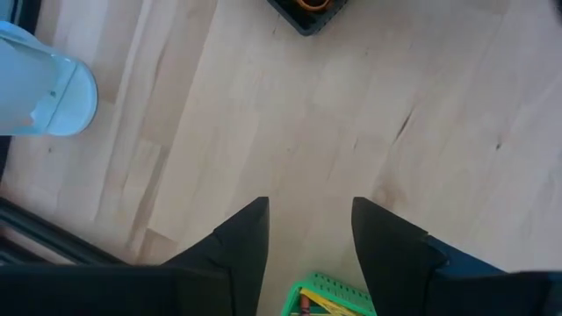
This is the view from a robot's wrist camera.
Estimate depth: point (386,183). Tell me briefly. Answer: Point (386,183) appears at a camera distance of 29.5 cm.
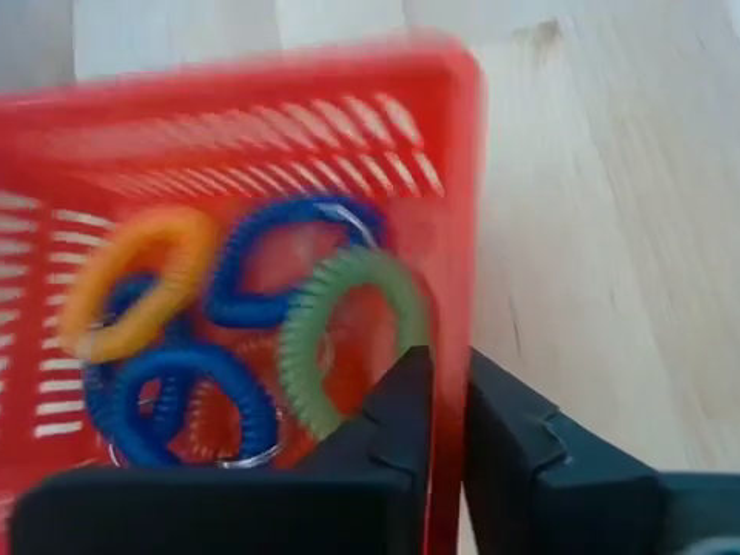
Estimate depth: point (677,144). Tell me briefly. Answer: Point (677,144) appears at a camera distance of 14.0 cm.
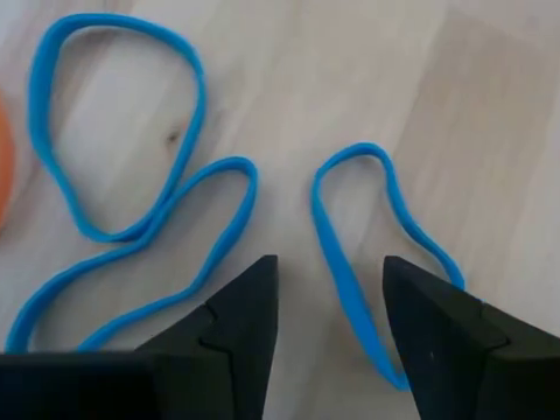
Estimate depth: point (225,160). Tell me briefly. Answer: Point (225,160) appears at a camera distance of 11.1 cm.
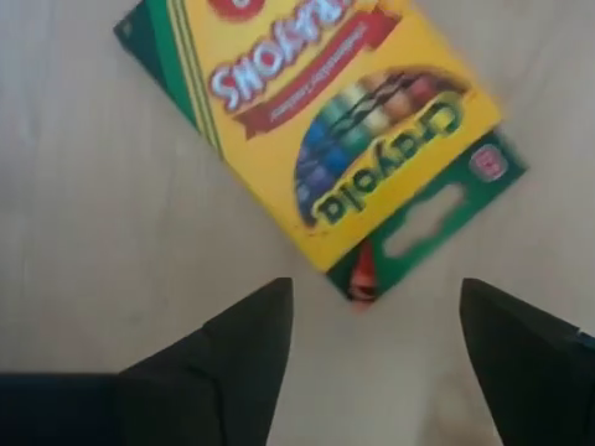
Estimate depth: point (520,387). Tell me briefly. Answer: Point (520,387) appears at a camera distance of 7.3 cm.
